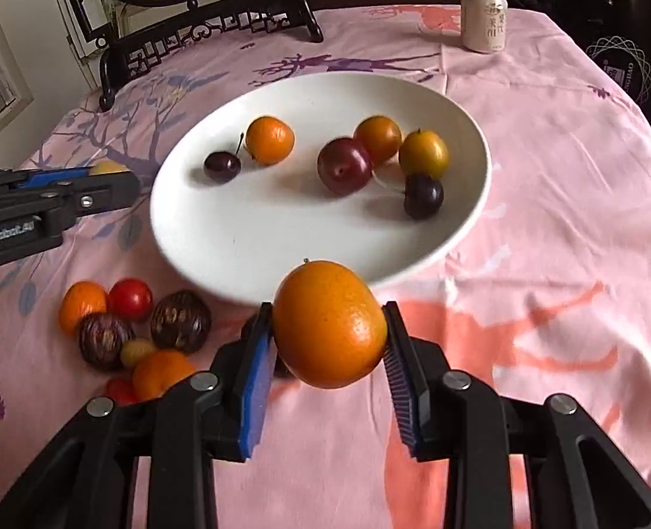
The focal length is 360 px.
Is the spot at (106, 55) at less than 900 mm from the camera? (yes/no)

Yes.

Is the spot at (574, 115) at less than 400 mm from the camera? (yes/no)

Yes.

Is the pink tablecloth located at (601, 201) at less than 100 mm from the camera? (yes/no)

No.

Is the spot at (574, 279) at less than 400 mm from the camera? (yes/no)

Yes.

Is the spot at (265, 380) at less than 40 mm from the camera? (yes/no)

No.

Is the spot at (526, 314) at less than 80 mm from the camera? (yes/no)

No.

